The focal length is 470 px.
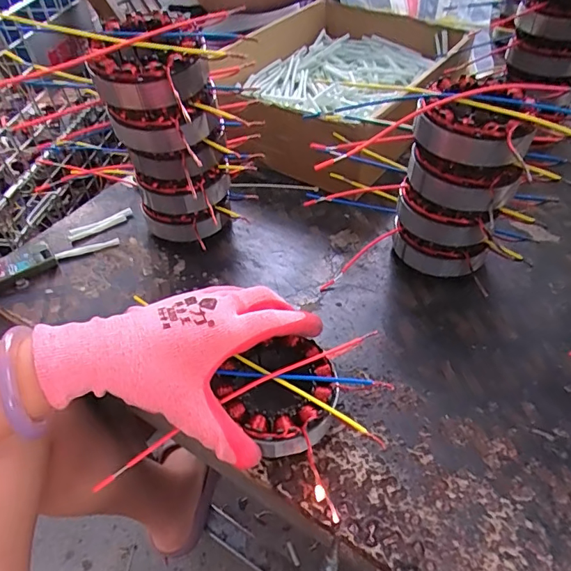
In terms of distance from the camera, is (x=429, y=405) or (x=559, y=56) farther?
(x=559, y=56)

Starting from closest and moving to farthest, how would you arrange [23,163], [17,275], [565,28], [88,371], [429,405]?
[88,371] < [429,405] < [17,275] < [565,28] < [23,163]

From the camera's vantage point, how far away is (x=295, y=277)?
444mm

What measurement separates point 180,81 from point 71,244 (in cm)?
22.4

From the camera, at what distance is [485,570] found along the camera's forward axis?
0.910 feet

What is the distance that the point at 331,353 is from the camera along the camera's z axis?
0.340m

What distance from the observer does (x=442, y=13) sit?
66.3 cm

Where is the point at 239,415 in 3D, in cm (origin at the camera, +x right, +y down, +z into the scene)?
(-3.1, 8.6, 31.2)

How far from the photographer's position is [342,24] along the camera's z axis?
2.371 feet

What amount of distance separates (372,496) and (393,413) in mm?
63

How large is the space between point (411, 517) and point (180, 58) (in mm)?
340

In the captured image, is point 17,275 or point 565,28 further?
point 565,28

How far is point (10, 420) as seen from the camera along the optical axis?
28.1cm

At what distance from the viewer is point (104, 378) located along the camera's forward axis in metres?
0.280

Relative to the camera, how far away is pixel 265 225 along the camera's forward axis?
1.630 ft

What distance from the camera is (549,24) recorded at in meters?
0.520

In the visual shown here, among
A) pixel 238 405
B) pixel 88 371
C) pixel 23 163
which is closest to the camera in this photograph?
pixel 88 371

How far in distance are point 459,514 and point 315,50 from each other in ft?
2.029

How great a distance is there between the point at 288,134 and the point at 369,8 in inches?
14.30

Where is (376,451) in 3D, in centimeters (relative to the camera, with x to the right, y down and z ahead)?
(6.3, 11.5, 32.9)

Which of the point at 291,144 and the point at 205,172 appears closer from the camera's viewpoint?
the point at 205,172

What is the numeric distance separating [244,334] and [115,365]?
0.264 ft

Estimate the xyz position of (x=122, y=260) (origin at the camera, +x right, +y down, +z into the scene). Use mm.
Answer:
(-161, -25, 467)
